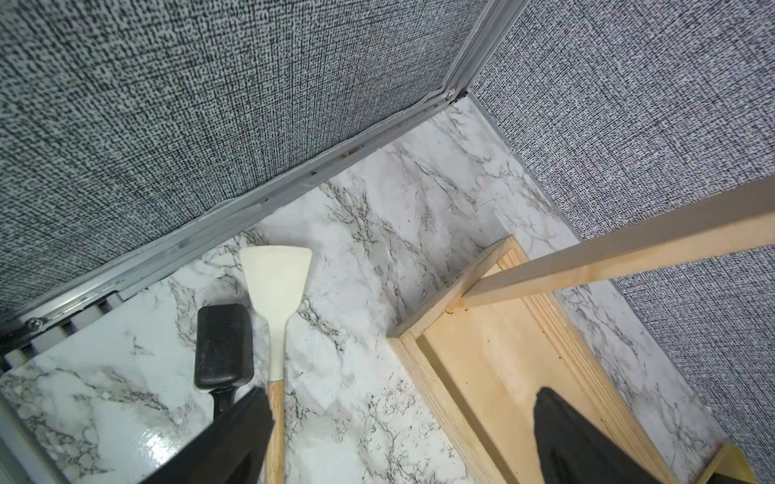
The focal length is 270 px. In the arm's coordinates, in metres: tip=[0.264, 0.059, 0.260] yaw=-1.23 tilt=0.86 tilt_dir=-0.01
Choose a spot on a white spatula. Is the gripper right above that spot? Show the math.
White spatula: pixel (277, 284)
Going straight down, the gripper lands at: (315, 360)
Error right in the picture ≈ -0.050 m
Error up in the picture ≈ 0.074 m
Picture right, in the arm's axes = (cos(yaw), sin(yaw)) = (cos(-1.23), sin(-1.23)) = (0.334, -0.942)
Picture up, in the arm's axes = (-sin(yaw), cos(yaw)) = (0.942, 0.334)
Move = error right · picture right + error up · picture up = -0.050 · (0.334, -0.942) + 0.074 · (0.942, 0.334) = (0.053, 0.072) m
Goal = tip + move = (0.264, 0.059) + (0.053, 0.072) = (0.317, 0.131) m
Length of the move = √(0.053² + 0.072²) = 0.089 m
Lined up (within 0.02 m)? 0.089 ≥ 0.02, so no
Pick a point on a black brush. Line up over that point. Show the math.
Black brush: pixel (225, 345)
Going straight down, the gripper lands at: (315, 360)
Error right in the picture ≈ -0.090 m
Error up in the picture ≈ 0.015 m
Picture right, in the arm's axes = (cos(yaw), sin(yaw)) = (cos(-1.23), sin(-1.23)) = (0.334, -0.942)
Picture up, in the arm's axes = (-sin(yaw), cos(yaw)) = (0.942, 0.334)
Move = error right · picture right + error up · picture up = -0.090 · (0.334, -0.942) + 0.015 · (0.942, 0.334) = (-0.016, 0.090) m
Goal = tip + move = (0.264, 0.059) + (-0.016, 0.090) = (0.248, 0.149) m
Length of the move = √((-0.016)² + 0.090²) = 0.091 m
Lined up to begin with (within 0.02 m)? 0.091 ≥ 0.02, so no
